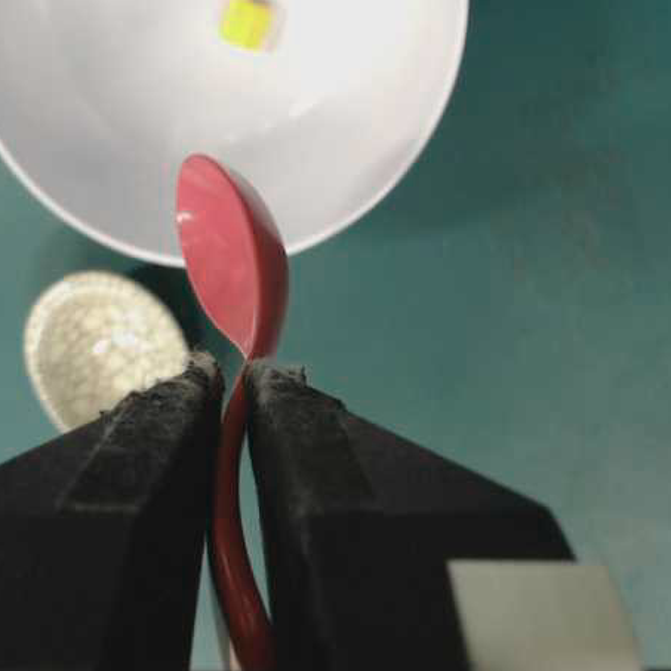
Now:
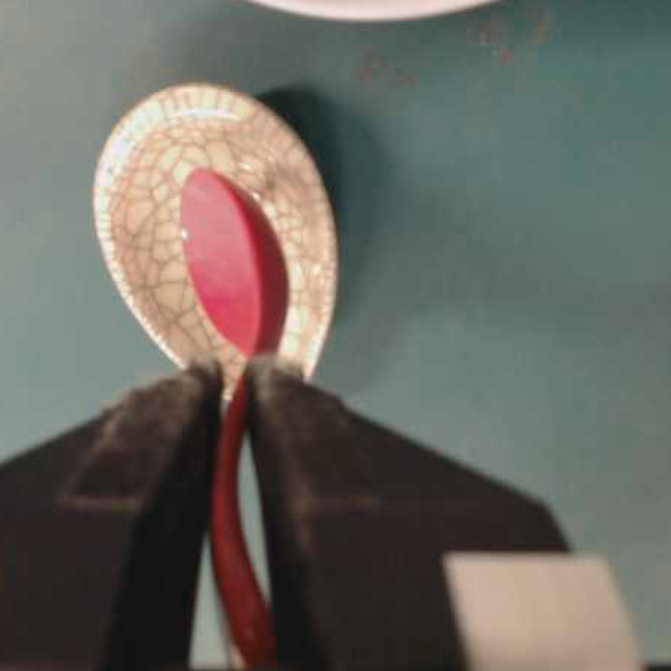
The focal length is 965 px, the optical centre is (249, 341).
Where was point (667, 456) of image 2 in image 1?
hidden
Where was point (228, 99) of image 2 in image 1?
[117, 282]
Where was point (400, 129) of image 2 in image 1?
hidden
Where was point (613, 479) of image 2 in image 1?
hidden
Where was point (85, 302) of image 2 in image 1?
[19, 403]
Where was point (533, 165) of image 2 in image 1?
[336, 313]
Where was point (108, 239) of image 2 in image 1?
[38, 371]
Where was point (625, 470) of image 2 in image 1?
hidden
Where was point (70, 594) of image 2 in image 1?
on the gripper
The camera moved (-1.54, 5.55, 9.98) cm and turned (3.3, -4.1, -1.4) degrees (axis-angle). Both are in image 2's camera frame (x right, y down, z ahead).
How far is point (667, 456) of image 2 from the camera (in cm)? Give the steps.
Match in image 1: hidden, so can't triangulate
Depth by eye ≈ 25.5 cm
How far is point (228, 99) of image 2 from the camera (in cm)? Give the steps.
Match in image 1: (117, 282)
Lens distortion: small
With the camera's turn undone = (117, 282) rotated by (-3.3, 4.1, 1.4) degrees = (188, 336)
Shift in y = 336 − 99 = 237 px
Pixels from centre = 336 − 341 = -5 px
Depth = (focal length × move down − pixels from centre × move ahead) ÷ shift = (965 × 5.55 − (-5) × 9.98) ÷ 237 = (5355.75 − (-49.9)) ÷ 237 = 5405.65 ÷ 237 = 22.8 cm
